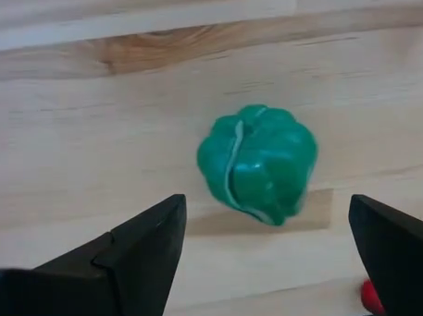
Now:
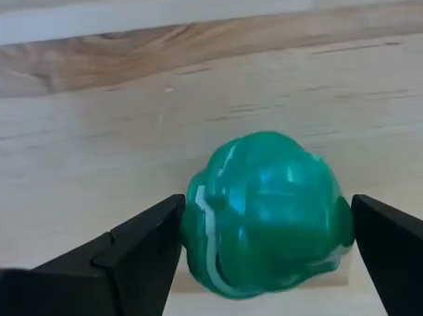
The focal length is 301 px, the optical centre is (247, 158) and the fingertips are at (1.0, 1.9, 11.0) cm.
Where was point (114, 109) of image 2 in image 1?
[156, 86]
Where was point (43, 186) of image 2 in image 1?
[97, 146]
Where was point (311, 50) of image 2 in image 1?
[296, 43]
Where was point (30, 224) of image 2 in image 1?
[84, 179]
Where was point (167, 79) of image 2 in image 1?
[195, 63]
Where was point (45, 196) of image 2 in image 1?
[98, 155]
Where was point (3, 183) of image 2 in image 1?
[68, 144]
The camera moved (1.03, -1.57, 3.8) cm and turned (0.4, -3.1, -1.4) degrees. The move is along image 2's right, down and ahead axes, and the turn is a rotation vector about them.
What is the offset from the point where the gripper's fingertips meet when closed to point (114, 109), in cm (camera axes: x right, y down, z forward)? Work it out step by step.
In image 1: (156, 86)
Lens distortion: small
Corrected for the turn = (156, 86) rotated by (-0.4, 3.1, 1.4) degrees = (175, 87)
Disparity in x = 175 - 114 = 61 px
Pixels from centre = 175 - 247 = -72 px
Depth = (focal length * move right - pixels from centre * move ahead) / disparity = (301 * 1.03 - (-72) * 3.8) / 61 = (310.03 - (-273.6)) / 61 = 583.63 / 61 = 9.6 cm
Right of the camera = (x - centre x) * depth / focal length = (114 - 247) * 9.6 / 301 = -4.2 cm
Down from the camera = (y - centre y) * depth / focal length = (109 - 158) * 9.6 / 301 = -1.6 cm
From the fingertips = (right, down, depth) - fingertips = (-4.2, -1.6, 9.6) - (1.0, 1.9, 11.0) = (-5.2, -3.5, -1.4) cm
Would the fingertips close on that exact spot? no
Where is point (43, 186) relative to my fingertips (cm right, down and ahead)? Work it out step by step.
In image 1: (97, 146)
Lens distortion: small
Corrected for the turn = (97, 146) rotated by (-0.4, 3.1, 1.4) degrees = (117, 145)
Disparity in x = 117 - 43 = 74 px
Pixels from centre = 117 - 247 = -130 px
Depth = (focal length * move right - pixels from centre * move ahead) / disparity = (301 * 1.03 - (-130) * 3.8) / 74 = (310.03 - (-494)) / 74 = 804.03 / 74 = 10.9 cm
Right of the camera = (x - centre x) * depth / focal length = (43 - 247) * 10.9 / 301 = -7.4 cm
Down from the camera = (y - centre y) * depth / focal length = (186 - 158) * 10.9 / 301 = 1.0 cm
From the fingertips = (right, down, depth) - fingertips = (-7.4, 1.0, 10.9) - (1.0, 1.9, 11.0) = (-8.4, -0.9, -0.1) cm
Would the fingertips close on that exact spot? no
